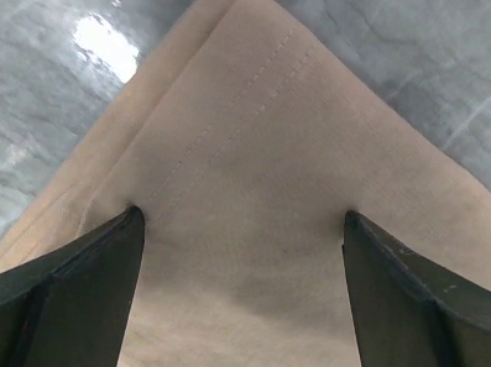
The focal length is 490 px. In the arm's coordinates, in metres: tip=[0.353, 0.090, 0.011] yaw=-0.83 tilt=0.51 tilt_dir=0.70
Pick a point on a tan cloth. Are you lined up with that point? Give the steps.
Tan cloth: at (243, 136)
Going straight down, the gripper lands at: (240, 213)
Offset right in the image: about 0.002 m
Offset up in the image: about 0.026 m
Image right, in the arm's axes = (cos(yaw), sin(yaw)) = (cos(-0.83), sin(-0.83)) = (0.675, -0.738)
Image up, in the arm's axes = (-sin(yaw), cos(yaw)) = (0.738, 0.675)
Move = offset right * image right + offset up * image up = 0.002 * (0.675, -0.738) + 0.026 * (0.738, 0.675) = (0.021, 0.016) m
New position = tip + move = (0.353, 0.090) + (0.021, 0.016) = (0.374, 0.106) m
Distance to move = sqrt(0.021^2 + 0.016^2) = 0.026 m
Lined up (within 0.02 m)? 0.026 >= 0.02, so no
